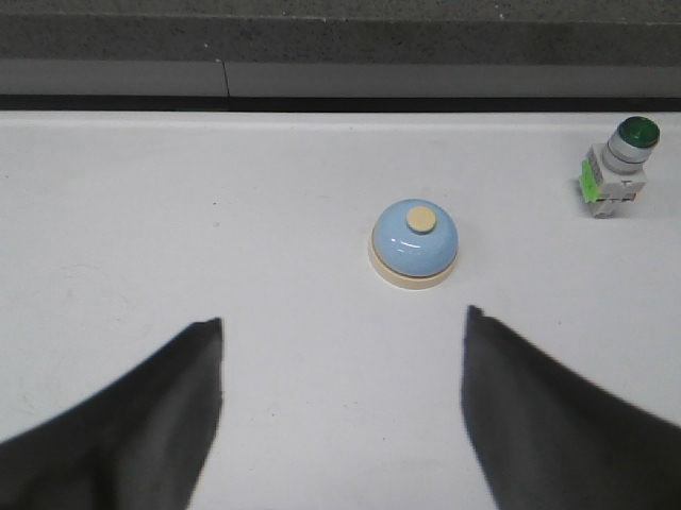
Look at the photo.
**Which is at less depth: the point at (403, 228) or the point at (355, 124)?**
The point at (403, 228)

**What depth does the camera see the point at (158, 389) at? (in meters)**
0.087 m

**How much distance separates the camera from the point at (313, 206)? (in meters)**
0.401 m

